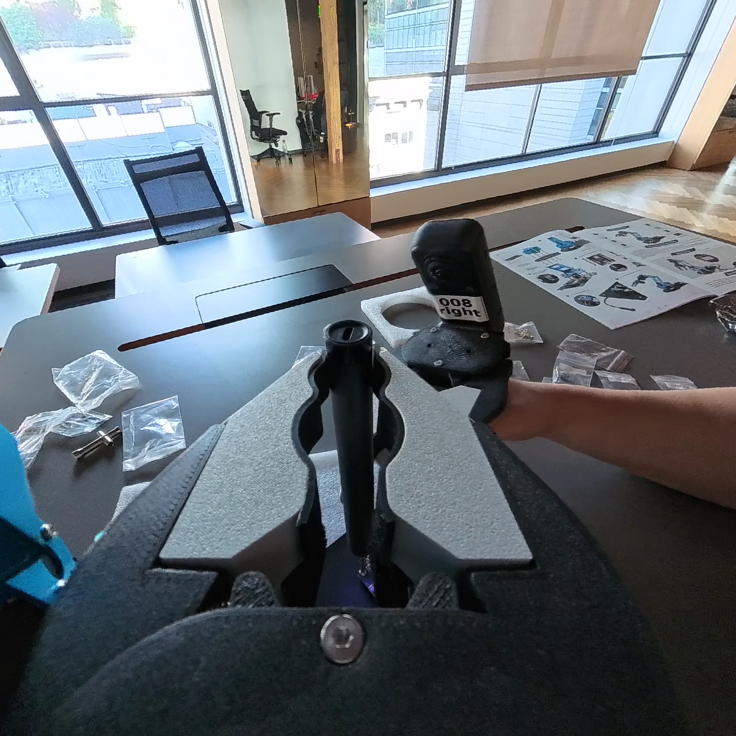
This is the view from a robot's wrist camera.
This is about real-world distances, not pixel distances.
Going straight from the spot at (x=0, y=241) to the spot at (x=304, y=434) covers 4.0 m.
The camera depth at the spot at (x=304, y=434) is 0.1 m.
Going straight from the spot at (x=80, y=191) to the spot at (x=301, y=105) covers 1.8 m.
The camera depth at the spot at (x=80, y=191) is 2.8 m.
